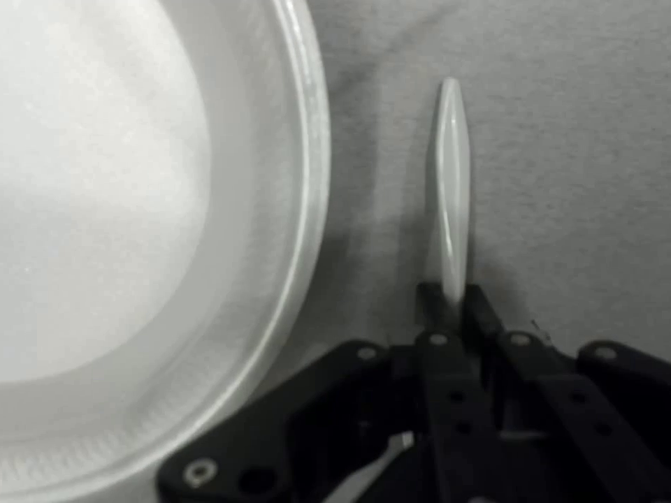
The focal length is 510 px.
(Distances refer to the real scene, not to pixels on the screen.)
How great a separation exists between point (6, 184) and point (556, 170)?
0.164m

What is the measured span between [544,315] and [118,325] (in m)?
0.139

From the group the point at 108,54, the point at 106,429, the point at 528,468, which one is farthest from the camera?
the point at 106,429

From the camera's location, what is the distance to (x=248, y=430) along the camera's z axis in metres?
0.096

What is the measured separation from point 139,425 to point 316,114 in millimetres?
110

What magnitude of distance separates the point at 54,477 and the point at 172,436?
0.043 m

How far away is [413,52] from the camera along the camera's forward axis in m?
0.145

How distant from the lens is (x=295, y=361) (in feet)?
0.564

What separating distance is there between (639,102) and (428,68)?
0.064 meters

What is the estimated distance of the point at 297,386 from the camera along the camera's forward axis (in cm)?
10.9

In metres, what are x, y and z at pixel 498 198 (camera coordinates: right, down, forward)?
(0.050, -0.016, 0.156)

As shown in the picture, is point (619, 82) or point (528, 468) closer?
point (528, 468)

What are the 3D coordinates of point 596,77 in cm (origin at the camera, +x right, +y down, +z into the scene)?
(7.6, -5.0, 14.6)

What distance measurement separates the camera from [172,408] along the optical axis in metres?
0.160

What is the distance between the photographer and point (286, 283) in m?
0.149

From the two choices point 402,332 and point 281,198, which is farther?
point 402,332

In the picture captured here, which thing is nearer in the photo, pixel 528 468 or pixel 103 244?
pixel 528 468

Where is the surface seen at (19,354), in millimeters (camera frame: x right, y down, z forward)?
(-103, 34, 171)

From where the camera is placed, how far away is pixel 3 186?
155 millimetres

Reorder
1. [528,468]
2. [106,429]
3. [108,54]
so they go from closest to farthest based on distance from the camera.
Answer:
[528,468]
[108,54]
[106,429]

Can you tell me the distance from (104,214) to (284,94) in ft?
0.219

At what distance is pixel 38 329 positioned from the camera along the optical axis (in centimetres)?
16.8

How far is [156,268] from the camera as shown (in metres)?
0.162
